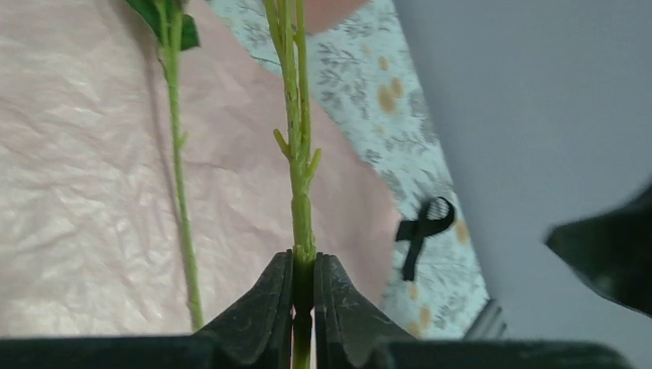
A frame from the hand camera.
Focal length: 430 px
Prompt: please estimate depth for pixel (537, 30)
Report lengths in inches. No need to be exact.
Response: 23 inches

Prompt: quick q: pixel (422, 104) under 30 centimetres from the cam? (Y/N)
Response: N

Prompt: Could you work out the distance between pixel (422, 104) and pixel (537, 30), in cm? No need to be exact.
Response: 17 centimetres

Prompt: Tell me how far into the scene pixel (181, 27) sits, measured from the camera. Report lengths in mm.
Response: 332 millimetres

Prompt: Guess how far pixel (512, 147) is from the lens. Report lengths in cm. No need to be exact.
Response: 64 centimetres

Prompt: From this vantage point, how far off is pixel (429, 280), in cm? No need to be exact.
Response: 57 centimetres

